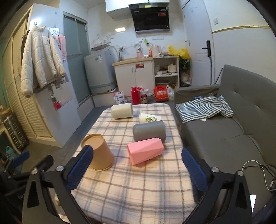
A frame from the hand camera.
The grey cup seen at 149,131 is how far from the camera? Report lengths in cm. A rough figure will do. 32cm.
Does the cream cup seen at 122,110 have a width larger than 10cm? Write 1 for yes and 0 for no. 0
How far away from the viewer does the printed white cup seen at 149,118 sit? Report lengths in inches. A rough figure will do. 15in.
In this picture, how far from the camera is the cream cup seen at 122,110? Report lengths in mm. 493mm.
